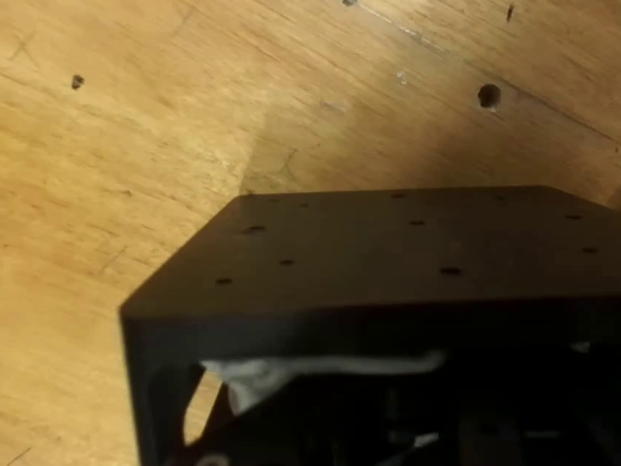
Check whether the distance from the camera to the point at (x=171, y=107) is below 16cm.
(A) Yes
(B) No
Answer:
(B) No
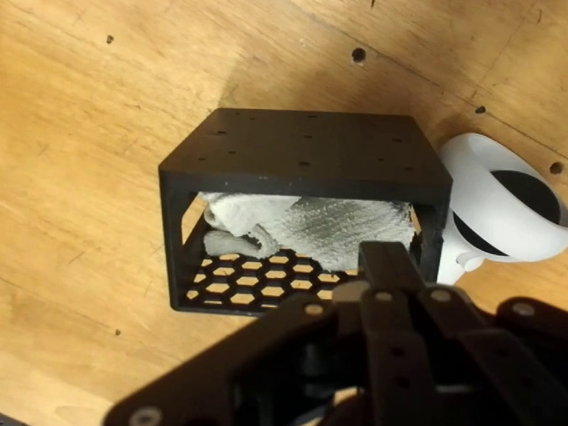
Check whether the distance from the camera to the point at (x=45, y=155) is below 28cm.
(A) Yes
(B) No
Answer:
(B) No
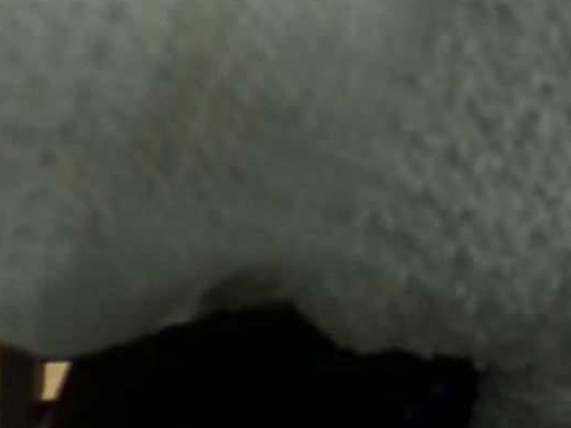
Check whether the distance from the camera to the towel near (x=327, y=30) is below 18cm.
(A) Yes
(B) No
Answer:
(A) Yes
